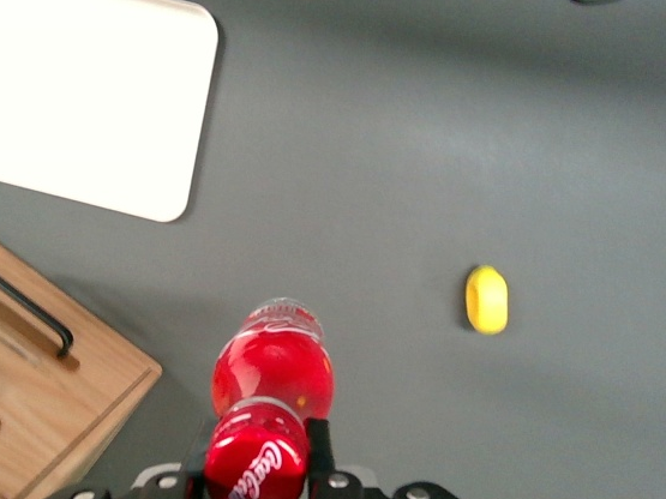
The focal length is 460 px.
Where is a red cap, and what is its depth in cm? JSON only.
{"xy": [256, 460], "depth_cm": 12.0}
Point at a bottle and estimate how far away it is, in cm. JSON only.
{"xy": [273, 377], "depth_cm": 17.2}
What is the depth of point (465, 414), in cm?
65.7
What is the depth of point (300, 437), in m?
0.129
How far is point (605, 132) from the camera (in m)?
0.564
